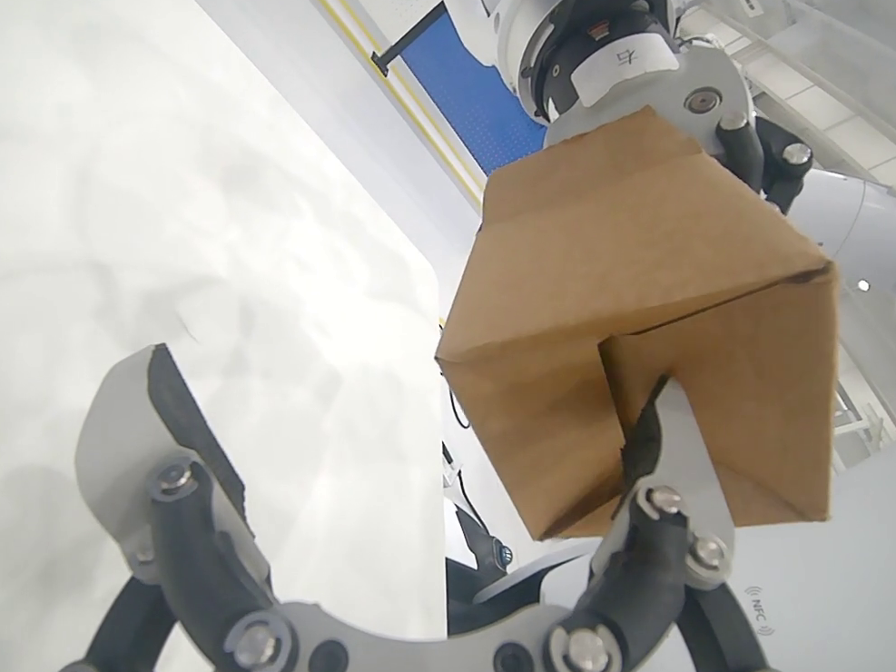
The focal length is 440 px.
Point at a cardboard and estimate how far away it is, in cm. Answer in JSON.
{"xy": [620, 261], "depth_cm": 10.4}
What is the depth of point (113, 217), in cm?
26.6
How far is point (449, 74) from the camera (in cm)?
273.5
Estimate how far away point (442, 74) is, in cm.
274.8
